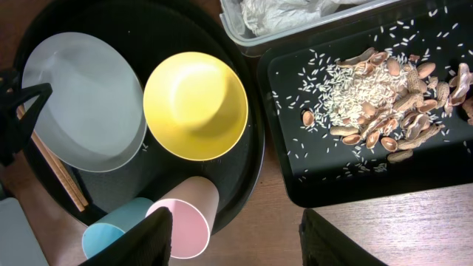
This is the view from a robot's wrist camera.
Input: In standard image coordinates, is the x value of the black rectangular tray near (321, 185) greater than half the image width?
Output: yes
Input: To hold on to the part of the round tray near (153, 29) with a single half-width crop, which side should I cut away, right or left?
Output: right
